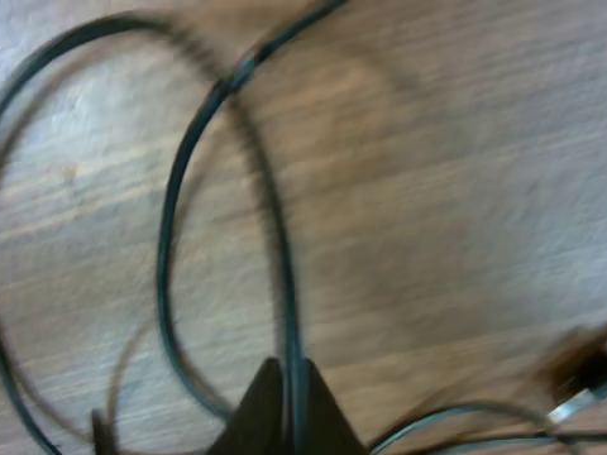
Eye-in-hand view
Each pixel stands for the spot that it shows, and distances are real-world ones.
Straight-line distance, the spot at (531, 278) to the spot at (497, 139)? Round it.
5 cm.
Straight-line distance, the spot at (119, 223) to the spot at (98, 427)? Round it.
9 cm.
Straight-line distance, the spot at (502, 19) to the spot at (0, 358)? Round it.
20 cm.
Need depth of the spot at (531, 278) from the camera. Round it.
14 cm.
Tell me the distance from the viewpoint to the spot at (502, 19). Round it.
10 cm.
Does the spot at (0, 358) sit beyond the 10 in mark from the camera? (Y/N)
N.
